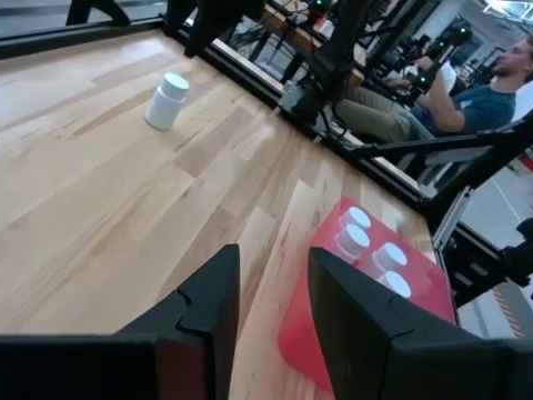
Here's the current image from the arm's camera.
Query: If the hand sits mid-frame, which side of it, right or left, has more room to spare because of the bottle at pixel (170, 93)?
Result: right
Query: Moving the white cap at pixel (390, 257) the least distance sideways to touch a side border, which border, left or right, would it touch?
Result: right
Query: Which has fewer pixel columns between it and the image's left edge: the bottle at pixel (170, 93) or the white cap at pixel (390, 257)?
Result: the bottle
